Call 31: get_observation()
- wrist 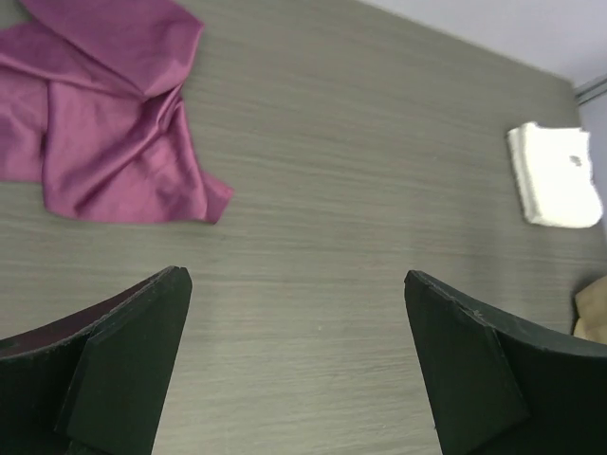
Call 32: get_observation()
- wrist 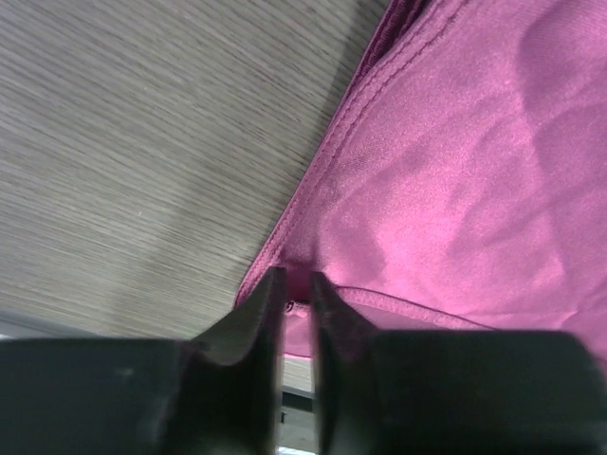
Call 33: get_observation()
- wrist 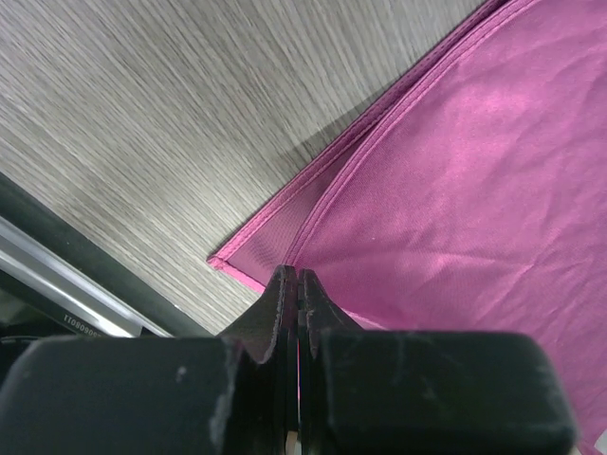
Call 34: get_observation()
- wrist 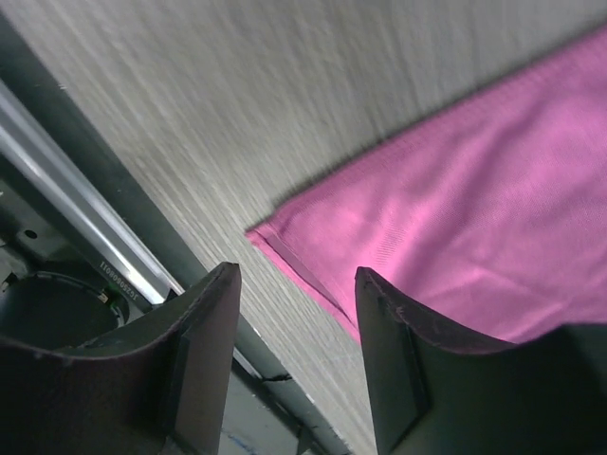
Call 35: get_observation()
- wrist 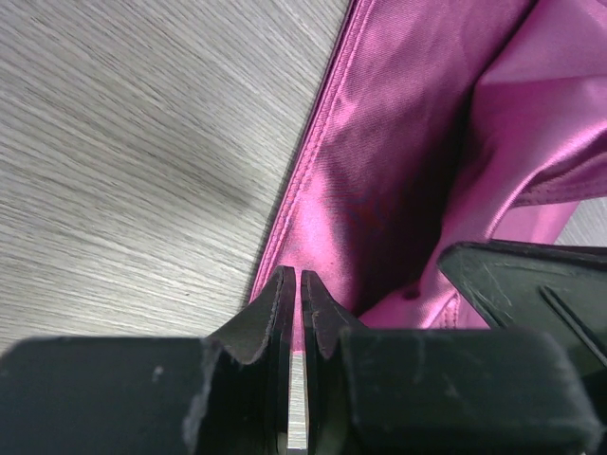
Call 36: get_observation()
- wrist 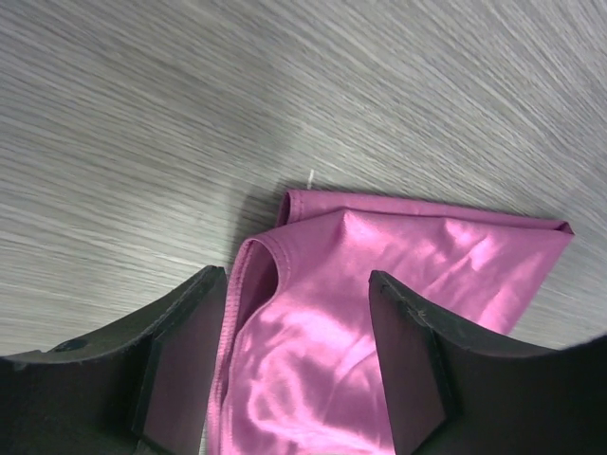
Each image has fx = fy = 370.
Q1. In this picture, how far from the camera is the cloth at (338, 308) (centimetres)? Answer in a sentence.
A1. From the lens, the cloth at (338, 308) is about 24.4 centimeters away.

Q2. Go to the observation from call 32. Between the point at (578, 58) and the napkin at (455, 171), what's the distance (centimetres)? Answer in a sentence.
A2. Between the point at (578, 58) and the napkin at (455, 171), the distance is 4.3 centimeters.

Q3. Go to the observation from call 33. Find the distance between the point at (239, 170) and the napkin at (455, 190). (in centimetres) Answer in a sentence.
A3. The actual distance between the point at (239, 170) and the napkin at (455, 190) is close to 11.3 centimeters.

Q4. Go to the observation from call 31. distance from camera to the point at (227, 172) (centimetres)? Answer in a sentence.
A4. The depth of the point at (227, 172) is 44.0 centimeters.

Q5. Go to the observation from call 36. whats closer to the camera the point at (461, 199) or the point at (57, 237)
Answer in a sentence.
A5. Comparing the point at (461, 199) with the point at (57, 237), the nearer to the camera is the point at (57, 237).

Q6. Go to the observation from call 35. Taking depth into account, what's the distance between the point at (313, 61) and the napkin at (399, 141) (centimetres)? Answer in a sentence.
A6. The actual distance between the point at (313, 61) and the napkin at (399, 141) is close to 6.2 centimeters.

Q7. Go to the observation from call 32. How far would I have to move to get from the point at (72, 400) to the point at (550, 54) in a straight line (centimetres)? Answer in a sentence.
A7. A string stretched from the point at (72, 400) to the point at (550, 54) would measure 12.3 centimeters.

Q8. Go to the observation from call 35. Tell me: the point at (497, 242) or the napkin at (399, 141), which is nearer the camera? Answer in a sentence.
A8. In the depth comparison of the point at (497, 242) and the napkin at (399, 141), the closer one is the point at (497, 242).

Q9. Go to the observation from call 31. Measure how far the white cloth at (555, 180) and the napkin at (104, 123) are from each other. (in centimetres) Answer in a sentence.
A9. From the white cloth at (555, 180) to the napkin at (104, 123) it is 70.0 centimeters.

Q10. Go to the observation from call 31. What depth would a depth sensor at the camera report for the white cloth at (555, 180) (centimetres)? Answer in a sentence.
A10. The distance from the camera to the white cloth at (555, 180) is 64.6 centimeters.

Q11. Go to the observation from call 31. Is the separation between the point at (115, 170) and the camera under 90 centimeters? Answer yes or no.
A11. Yes.

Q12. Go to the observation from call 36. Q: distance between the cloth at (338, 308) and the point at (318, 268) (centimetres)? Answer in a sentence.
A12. The real-world distance between the cloth at (338, 308) and the point at (318, 268) is approximately 4.4 centimeters.

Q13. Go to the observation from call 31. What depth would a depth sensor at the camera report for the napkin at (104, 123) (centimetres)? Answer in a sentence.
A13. The distance from the camera to the napkin at (104, 123) is 39.2 centimeters.

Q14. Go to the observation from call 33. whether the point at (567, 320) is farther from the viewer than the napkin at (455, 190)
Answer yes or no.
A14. Yes.

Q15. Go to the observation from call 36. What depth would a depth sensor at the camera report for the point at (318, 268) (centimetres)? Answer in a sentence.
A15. In camera coordinates, the point at (318, 268) has a depth of 21.5 centimeters.

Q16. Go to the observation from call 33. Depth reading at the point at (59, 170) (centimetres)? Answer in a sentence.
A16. Measured from the camera, the point at (59, 170) is 16.7 centimeters away.

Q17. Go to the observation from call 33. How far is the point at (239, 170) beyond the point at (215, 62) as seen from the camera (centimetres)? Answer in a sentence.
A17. Compared with the point at (215, 62), the point at (239, 170) is farther from the lens by 3.0 centimeters.

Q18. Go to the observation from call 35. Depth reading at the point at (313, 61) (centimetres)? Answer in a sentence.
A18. In camera coordinates, the point at (313, 61) has a depth of 14.7 centimeters.

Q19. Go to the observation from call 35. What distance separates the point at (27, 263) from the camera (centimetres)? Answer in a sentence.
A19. The camera sees the point at (27, 263) at a depth of 13.9 centimeters.

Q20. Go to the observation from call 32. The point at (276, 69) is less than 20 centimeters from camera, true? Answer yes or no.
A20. Yes.

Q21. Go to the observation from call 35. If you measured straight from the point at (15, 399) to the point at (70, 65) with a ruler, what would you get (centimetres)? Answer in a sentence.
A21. Taking depth into account, the point at (15, 399) and the point at (70, 65) are 11.7 centimeters apart.

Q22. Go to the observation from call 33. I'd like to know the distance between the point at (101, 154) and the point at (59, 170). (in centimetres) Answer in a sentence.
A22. The vector from the point at (101, 154) to the point at (59, 170) has a length of 2.2 centimeters.

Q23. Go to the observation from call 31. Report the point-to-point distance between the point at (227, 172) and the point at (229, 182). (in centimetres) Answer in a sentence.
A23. The vector from the point at (227, 172) to the point at (229, 182) has a length of 1.2 centimeters.

